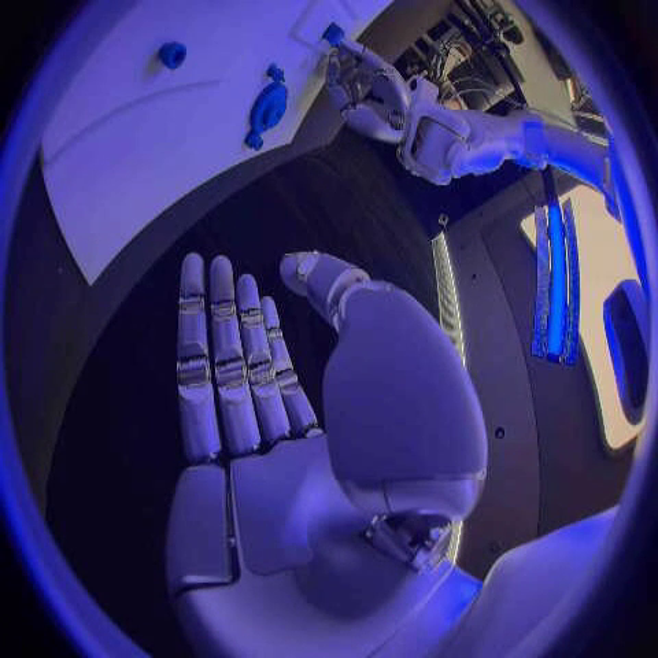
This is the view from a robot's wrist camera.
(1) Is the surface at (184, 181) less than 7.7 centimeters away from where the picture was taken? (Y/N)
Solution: N
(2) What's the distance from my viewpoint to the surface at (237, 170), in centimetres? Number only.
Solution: 23.3
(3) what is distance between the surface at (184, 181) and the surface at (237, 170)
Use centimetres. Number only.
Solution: 11.9
